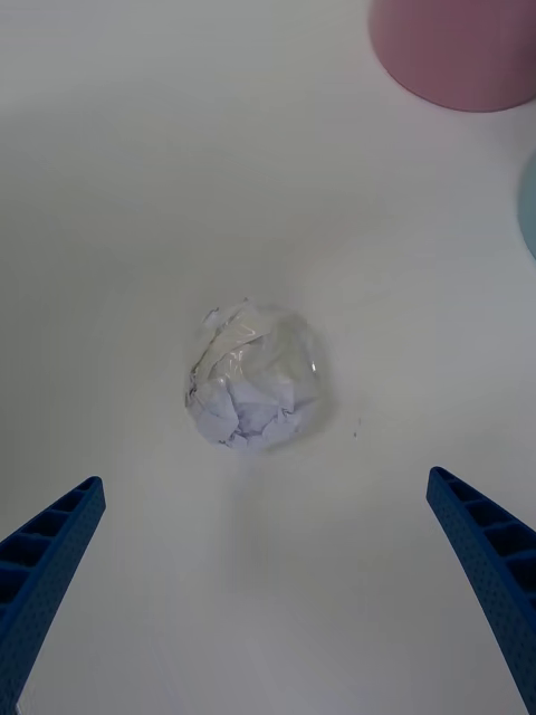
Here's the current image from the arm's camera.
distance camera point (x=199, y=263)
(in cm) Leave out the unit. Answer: 28.6
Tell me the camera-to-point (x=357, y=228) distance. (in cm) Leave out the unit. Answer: 29.1
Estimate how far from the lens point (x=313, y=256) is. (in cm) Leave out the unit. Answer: 28.7
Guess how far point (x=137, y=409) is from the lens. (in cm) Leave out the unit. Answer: 26.6
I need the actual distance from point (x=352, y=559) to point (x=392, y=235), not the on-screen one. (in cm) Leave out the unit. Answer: 20.3
